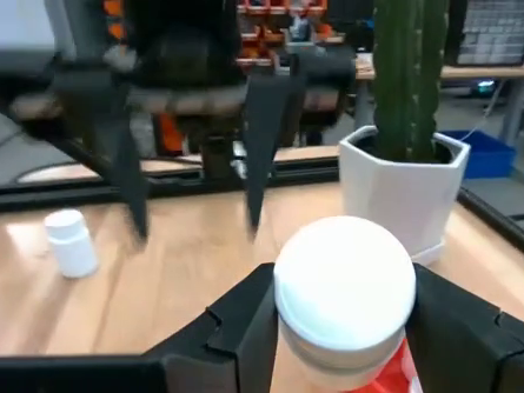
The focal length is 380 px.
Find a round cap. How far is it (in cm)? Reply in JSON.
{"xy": [344, 277], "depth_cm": 9.2}
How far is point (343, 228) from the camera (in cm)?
9.9
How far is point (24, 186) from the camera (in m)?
0.61
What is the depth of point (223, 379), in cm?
5.4
